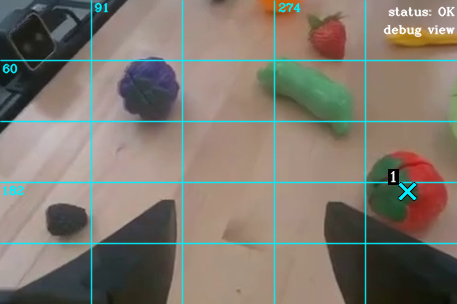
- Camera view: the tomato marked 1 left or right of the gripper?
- Going by the photo, right.
